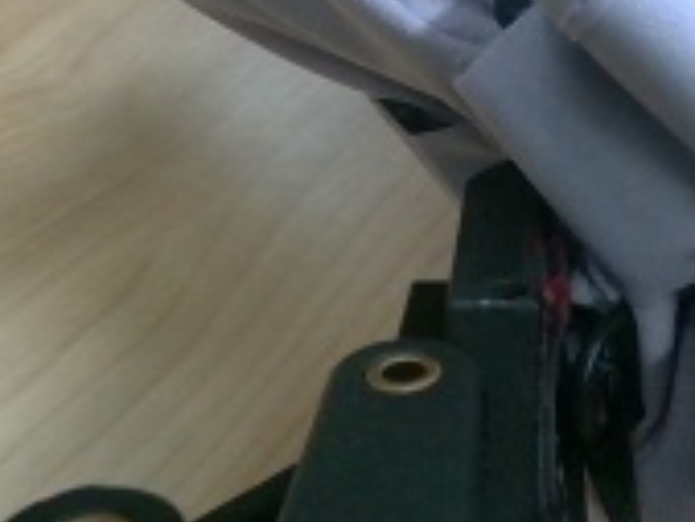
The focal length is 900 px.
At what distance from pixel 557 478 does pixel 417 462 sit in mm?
27

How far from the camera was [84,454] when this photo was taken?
20.1 cm

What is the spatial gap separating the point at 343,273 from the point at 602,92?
0.147 meters

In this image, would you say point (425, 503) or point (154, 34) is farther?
point (154, 34)

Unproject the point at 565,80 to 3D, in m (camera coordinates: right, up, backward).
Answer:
(0.019, 0.016, -0.077)

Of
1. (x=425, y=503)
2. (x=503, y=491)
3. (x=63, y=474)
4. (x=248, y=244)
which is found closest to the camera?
(x=425, y=503)

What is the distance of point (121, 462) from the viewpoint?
20.0 cm

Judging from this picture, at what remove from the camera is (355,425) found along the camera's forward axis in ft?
0.222

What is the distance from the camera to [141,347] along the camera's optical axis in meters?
0.209

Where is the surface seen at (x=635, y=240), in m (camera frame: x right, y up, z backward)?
(0.027, 0.002, -0.079)

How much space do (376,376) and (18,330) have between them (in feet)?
0.500

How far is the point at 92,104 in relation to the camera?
0.229 meters

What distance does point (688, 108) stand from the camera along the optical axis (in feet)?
0.226

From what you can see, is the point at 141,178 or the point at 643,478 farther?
the point at 141,178

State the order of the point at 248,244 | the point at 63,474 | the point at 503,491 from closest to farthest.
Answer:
the point at 503,491, the point at 63,474, the point at 248,244

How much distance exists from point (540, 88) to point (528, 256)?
15mm

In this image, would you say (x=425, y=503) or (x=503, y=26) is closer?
(x=425, y=503)

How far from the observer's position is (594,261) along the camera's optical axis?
0.274ft

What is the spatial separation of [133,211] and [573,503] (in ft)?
0.503

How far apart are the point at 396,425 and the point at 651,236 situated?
30 millimetres

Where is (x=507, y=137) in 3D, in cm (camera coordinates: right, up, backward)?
(1.5, 1.1, -8.2)

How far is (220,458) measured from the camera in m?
0.203

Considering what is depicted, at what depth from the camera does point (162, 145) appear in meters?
0.227
